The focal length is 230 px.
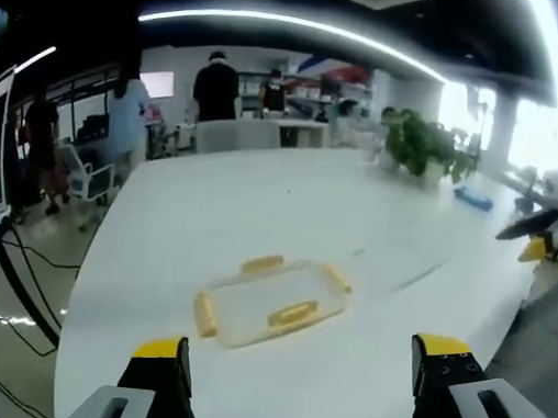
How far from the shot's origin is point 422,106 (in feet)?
14.51

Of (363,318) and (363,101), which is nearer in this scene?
(363,318)

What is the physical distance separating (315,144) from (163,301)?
3347 millimetres

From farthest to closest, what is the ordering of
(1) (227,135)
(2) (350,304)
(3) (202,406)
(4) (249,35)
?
(4) (249,35) → (1) (227,135) → (2) (350,304) → (3) (202,406)

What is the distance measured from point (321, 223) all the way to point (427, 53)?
5206 mm

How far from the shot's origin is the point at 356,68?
4590 millimetres

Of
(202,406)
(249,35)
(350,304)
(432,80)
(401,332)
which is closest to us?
(202,406)

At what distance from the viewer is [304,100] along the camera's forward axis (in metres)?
4.48

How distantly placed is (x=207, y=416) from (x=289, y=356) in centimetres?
11.1

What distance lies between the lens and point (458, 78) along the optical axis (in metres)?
3.35

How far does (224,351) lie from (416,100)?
6101 millimetres

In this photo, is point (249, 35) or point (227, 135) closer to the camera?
point (227, 135)

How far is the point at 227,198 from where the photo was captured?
58.7 cm

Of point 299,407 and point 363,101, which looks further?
point 363,101

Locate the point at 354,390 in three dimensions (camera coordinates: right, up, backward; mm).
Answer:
(71, -178, -170)

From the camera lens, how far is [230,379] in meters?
0.18

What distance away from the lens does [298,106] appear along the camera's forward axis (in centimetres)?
450.7

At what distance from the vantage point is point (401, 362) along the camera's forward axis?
192 millimetres

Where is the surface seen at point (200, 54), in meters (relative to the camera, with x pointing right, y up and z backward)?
(-1.584, 3.029, -3.625)

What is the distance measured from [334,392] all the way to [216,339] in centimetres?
14.0

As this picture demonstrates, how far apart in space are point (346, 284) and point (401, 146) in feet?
2.28

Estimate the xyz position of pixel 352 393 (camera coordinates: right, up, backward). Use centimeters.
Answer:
(6.8, -18.0, -16.7)

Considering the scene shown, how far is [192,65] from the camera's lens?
144.08 inches
